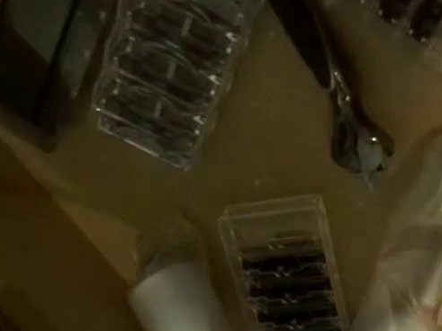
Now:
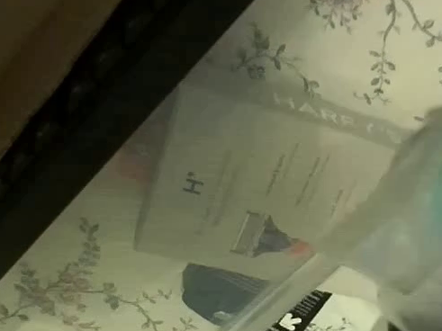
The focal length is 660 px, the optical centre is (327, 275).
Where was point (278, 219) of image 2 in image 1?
out of view
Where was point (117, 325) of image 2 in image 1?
out of view
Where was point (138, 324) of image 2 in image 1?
out of view
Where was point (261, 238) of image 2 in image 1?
out of view
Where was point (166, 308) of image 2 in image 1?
out of view
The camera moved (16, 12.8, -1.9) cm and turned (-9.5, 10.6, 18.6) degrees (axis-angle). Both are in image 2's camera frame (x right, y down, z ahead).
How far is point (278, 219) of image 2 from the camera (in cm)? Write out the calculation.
Match in image 1: out of view, so can't triangulate
Depth: about 39.0 cm
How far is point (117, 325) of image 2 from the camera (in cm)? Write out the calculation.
Match in image 1: out of view, so can't triangulate
Depth: about 48.1 cm
